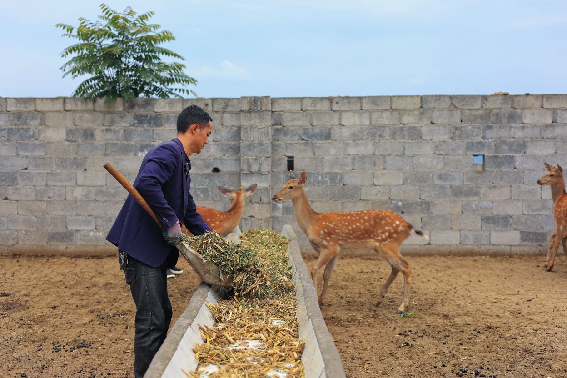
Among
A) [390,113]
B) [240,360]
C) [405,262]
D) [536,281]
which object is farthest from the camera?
[390,113]

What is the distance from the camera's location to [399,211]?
9.35m

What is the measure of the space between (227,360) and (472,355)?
283 cm

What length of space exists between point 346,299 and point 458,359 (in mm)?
2363

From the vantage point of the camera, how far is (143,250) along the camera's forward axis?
3.58 meters

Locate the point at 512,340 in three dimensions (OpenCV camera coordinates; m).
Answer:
(2.36, 1.57, 5.12)

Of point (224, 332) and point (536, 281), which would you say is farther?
point (536, 281)

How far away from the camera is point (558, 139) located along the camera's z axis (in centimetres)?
928

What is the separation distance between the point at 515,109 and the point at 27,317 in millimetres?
8706

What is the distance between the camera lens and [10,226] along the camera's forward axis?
31.2 feet

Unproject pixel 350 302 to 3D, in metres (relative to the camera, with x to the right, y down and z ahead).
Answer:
(0.90, 1.54, 6.75)

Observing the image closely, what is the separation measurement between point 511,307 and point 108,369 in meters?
4.84

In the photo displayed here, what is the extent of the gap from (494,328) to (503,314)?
0.61 metres

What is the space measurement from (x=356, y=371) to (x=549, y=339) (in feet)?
7.36

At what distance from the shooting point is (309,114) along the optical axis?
938 centimetres

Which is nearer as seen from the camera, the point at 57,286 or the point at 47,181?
the point at 57,286

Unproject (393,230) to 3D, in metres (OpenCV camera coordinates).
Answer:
(1.44, 0.54, 6.50)

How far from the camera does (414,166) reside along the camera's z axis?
9336 millimetres

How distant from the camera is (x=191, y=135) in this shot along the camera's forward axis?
12.8 ft

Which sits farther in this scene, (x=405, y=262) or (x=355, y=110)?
(x=355, y=110)

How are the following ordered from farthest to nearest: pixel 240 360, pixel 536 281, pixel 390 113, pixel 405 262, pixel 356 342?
1. pixel 390 113
2. pixel 536 281
3. pixel 405 262
4. pixel 356 342
5. pixel 240 360

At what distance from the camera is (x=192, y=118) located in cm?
388

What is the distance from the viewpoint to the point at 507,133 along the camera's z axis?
9.29 metres
